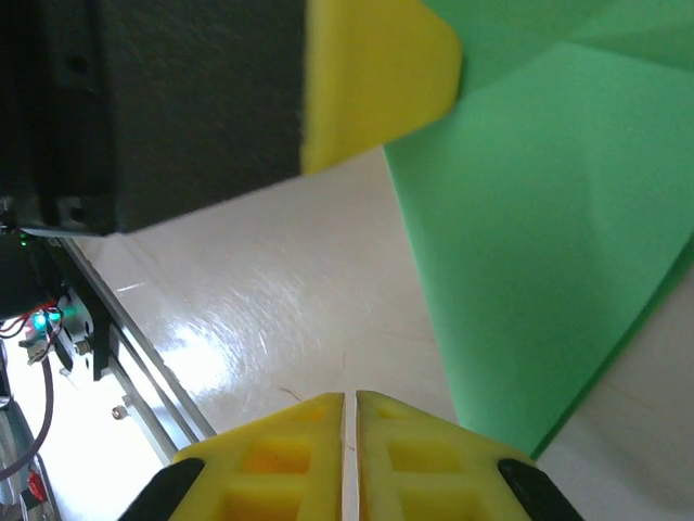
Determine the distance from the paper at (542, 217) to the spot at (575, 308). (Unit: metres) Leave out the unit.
0.019

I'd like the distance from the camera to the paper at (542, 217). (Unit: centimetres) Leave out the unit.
8.5

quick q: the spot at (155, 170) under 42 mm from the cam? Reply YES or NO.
NO

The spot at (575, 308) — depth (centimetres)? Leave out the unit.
8.4

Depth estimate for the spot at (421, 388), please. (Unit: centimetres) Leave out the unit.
11.5

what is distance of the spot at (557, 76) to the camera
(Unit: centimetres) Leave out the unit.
7.8

